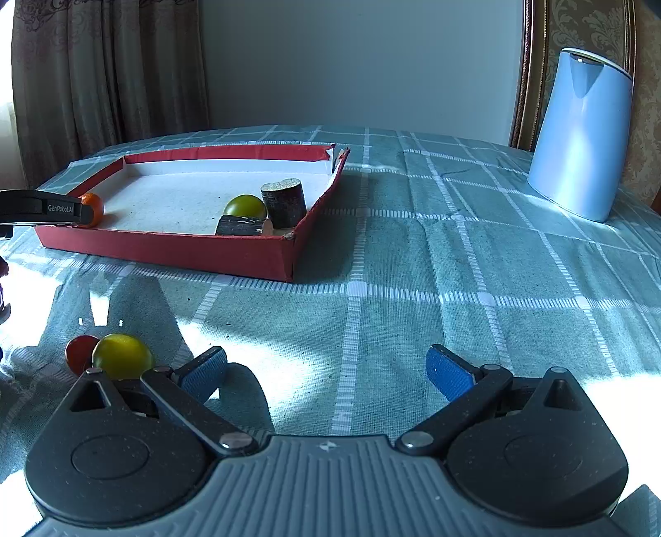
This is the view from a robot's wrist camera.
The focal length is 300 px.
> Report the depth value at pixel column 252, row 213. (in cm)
Roughly 22.1 centimeters.
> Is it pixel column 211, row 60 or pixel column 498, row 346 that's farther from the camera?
Pixel column 211, row 60.
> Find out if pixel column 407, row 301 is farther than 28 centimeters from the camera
No.
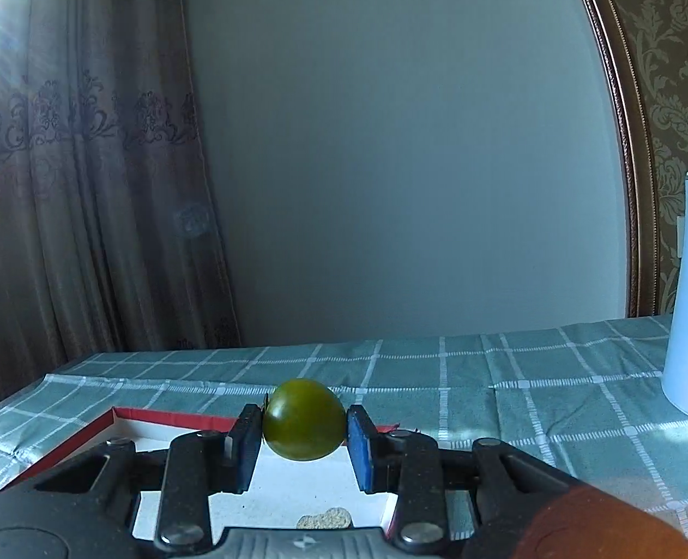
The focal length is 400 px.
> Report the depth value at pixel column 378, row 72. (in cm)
Roughly 100.6 centimeters.
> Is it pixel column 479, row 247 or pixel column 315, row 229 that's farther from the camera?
Pixel column 315, row 229.
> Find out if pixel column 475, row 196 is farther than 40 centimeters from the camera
Yes.
